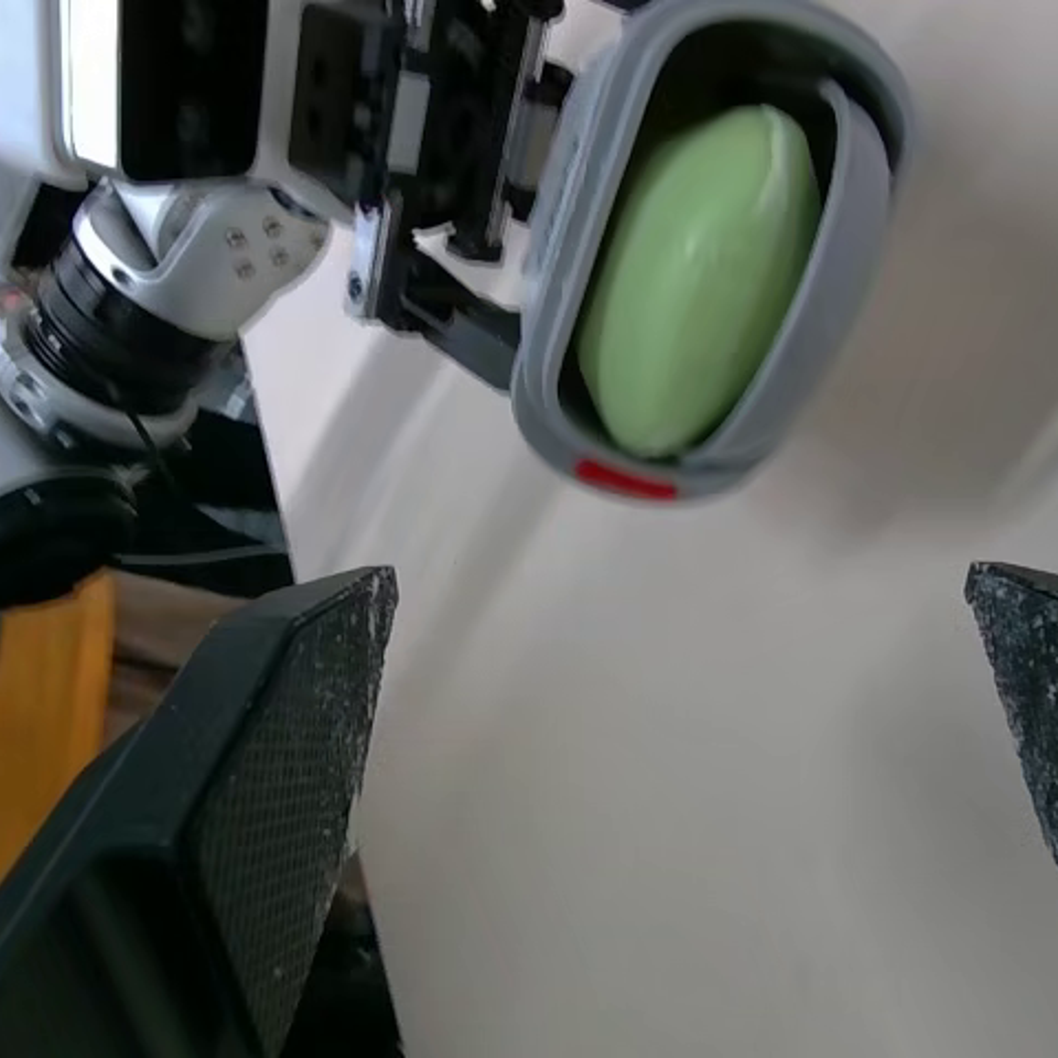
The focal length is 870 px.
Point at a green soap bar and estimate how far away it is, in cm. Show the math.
Pixel: (713, 236)
Edges: (628, 449), (766, 106)
Size in pixels = sqrt((766 - 628)^2 + (449 - 106)^2) = 370 px
Real size ≈ 4.9 cm
Distance = focal length * real size / size in pixels = 870 * 4.9 / 370 = 11.5 cm
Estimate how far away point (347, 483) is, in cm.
40.5
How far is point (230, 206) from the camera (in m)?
0.26
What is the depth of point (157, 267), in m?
0.27
